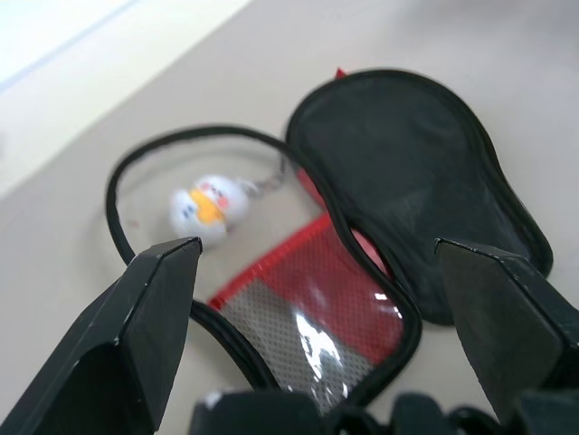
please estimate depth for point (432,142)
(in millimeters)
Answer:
Close to 318 millimeters.
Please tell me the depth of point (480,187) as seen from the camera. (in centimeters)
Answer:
That's 29.1 centimeters.
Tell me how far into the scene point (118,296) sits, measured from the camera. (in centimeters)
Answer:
Point (118,296) sits about 6.5 centimeters away.
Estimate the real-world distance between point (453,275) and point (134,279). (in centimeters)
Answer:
Roughly 7.8 centimeters.
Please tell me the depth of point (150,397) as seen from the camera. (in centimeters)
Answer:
6.6 centimeters or so.
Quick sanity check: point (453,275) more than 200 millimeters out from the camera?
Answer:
no
